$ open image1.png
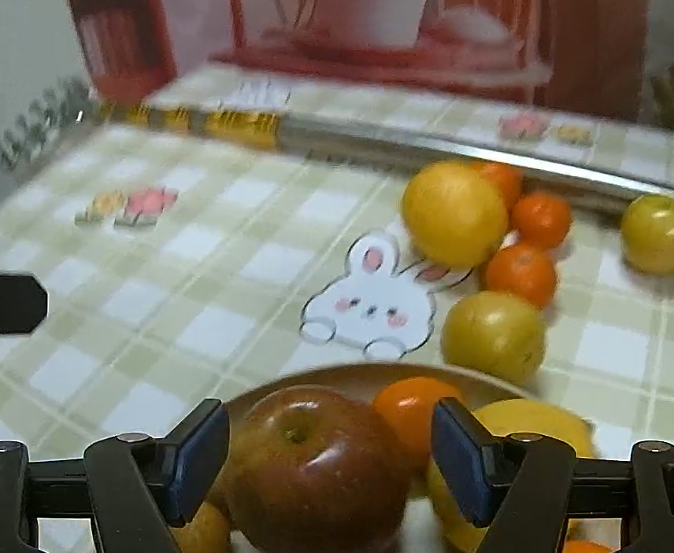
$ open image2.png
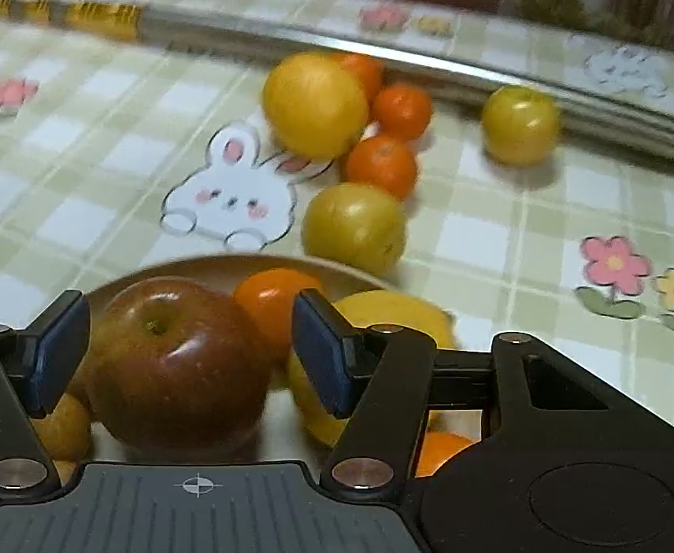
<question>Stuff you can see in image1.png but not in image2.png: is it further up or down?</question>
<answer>up</answer>
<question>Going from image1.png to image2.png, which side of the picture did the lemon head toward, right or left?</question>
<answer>left</answer>
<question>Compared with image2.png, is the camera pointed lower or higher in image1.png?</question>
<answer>higher</answer>
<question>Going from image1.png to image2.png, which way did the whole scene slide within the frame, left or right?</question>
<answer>left</answer>
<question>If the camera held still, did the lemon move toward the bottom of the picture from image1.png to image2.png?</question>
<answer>no</answer>
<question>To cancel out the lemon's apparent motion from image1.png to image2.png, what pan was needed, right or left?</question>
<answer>left</answer>
